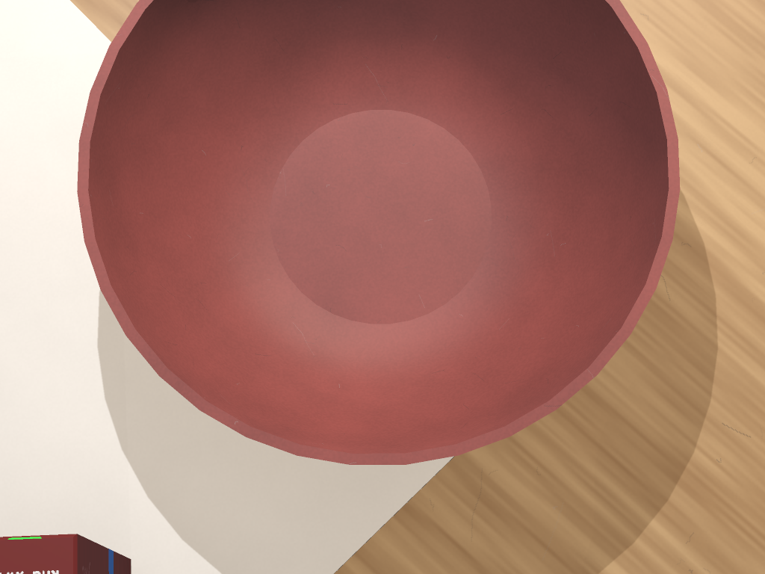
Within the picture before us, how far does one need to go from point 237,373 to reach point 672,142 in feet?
0.442

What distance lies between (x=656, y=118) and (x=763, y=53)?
0.258 feet

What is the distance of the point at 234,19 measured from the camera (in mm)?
516

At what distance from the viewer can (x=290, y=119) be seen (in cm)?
53.5

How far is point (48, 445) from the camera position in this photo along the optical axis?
0.520 meters

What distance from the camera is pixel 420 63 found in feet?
1.755

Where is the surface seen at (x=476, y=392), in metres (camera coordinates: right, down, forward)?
(0.026, 0.029, 0.498)

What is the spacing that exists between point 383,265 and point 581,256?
0.194 feet

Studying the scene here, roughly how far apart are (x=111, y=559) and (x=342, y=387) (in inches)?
3.19

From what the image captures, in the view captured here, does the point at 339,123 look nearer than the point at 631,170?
No

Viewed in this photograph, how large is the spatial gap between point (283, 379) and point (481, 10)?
0.122 meters

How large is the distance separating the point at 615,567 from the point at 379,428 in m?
0.083

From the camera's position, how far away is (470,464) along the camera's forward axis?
0.519 metres

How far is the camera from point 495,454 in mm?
519

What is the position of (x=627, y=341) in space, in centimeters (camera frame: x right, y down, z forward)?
(7.2, 1.6, 52.6)

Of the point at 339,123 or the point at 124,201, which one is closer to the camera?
the point at 124,201

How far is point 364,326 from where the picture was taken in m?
0.522

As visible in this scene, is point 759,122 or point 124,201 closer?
point 124,201

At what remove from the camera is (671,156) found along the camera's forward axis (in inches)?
18.83

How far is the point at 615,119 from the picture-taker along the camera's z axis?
503mm

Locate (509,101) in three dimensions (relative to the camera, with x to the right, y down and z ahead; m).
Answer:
(0.038, -0.055, 0.529)
